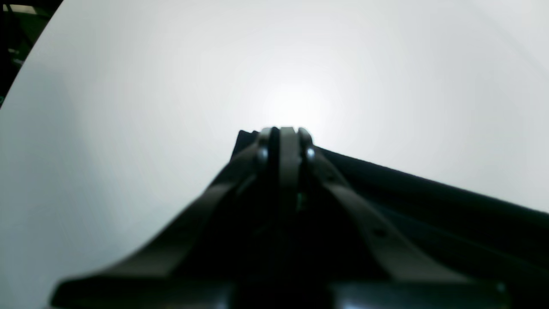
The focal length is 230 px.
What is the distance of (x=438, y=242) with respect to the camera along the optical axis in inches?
6.01

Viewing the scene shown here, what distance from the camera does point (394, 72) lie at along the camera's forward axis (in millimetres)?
213

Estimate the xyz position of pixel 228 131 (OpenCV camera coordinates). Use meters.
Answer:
(-0.042, -0.021, 0.193)

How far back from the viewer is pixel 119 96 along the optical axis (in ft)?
0.667

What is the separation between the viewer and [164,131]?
7.58 inches

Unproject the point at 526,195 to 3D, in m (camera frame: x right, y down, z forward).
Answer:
(0.193, 0.030, 0.178)

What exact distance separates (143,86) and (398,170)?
8.98 inches

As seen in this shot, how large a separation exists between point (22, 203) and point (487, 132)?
1.237 feet

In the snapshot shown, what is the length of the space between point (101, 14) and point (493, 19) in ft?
1.330

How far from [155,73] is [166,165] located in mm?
91

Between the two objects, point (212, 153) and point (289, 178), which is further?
point (212, 153)

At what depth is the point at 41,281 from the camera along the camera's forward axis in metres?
0.157

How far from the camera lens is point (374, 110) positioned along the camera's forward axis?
0.657ft

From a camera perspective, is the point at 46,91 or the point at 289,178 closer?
the point at 289,178

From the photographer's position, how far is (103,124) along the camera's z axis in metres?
0.194

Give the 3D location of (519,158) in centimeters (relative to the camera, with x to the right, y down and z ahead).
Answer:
(19.7, 0.1, 18.7)

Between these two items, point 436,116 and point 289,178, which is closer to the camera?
point 289,178

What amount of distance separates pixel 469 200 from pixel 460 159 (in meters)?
0.042

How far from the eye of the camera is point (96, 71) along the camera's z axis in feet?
0.695

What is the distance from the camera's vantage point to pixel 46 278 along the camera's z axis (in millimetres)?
158

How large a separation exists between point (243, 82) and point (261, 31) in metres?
0.061
